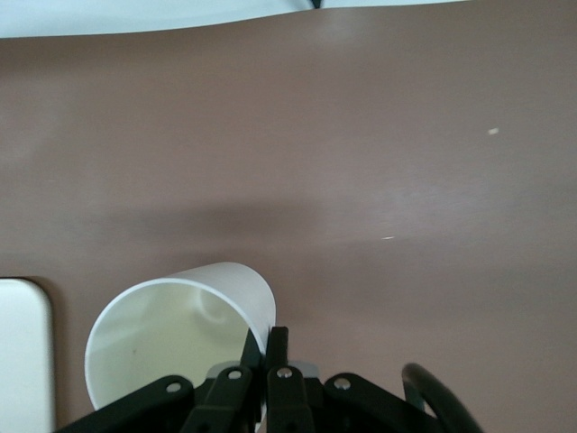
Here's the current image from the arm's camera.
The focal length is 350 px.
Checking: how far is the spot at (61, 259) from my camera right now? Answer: 0.329 meters.
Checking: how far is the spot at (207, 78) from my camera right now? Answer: 0.317 meters.
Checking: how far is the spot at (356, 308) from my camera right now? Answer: 0.306 meters.
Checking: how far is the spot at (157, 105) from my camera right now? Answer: 0.321 meters.
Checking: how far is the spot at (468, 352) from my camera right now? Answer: 0.298 meters.
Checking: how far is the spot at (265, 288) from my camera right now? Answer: 0.252 meters.
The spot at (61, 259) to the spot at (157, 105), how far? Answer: 0.172 meters.
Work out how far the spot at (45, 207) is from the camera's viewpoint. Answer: 0.330 meters.
